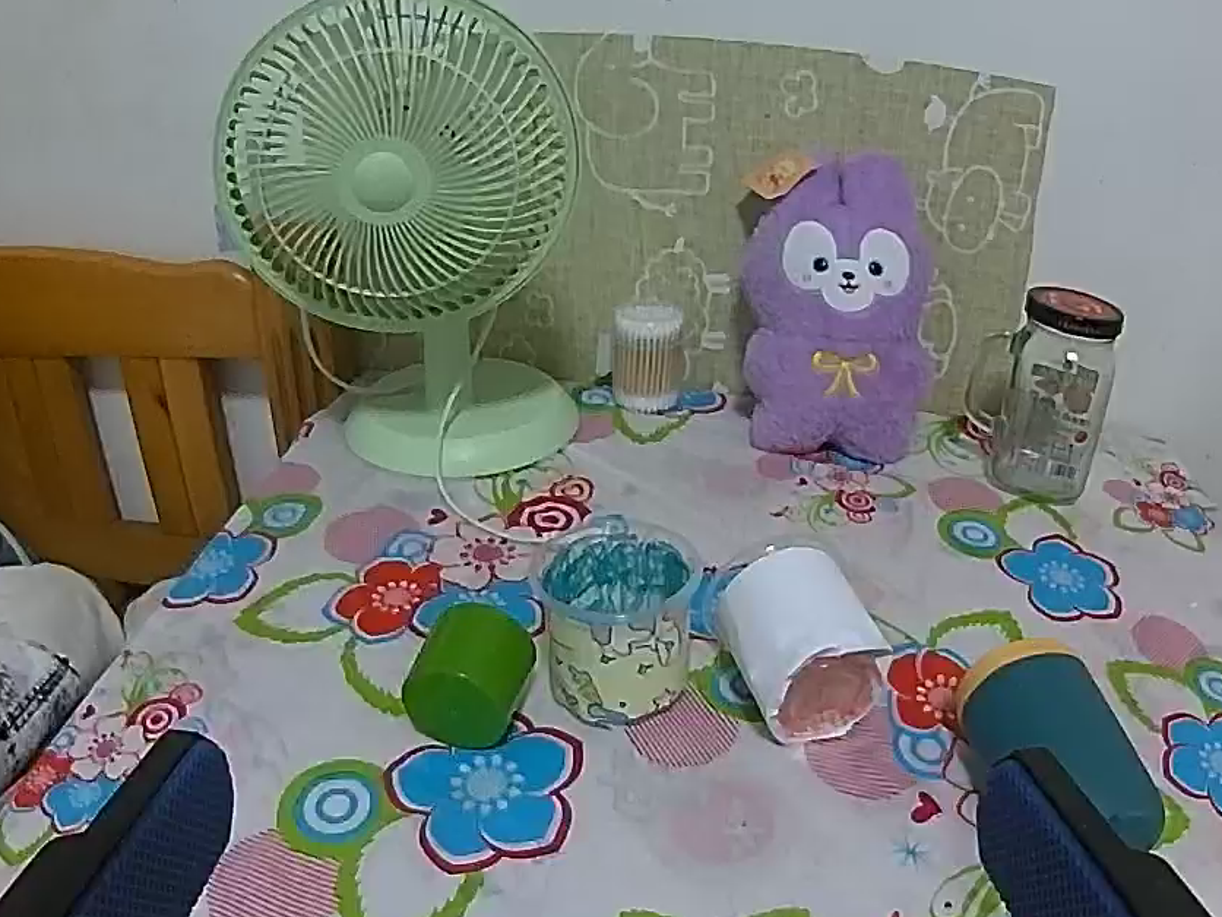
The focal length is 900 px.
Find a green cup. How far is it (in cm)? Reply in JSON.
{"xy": [471, 673], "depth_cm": 38.3}
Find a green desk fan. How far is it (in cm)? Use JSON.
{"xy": [398, 145], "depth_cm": 46.8}
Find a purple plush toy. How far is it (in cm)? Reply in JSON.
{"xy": [836, 263], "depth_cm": 61.1}
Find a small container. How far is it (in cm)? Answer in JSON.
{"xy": [1064, 356], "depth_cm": 55.5}
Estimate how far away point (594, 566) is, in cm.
44.3
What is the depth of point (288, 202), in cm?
49.2
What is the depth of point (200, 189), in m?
0.711
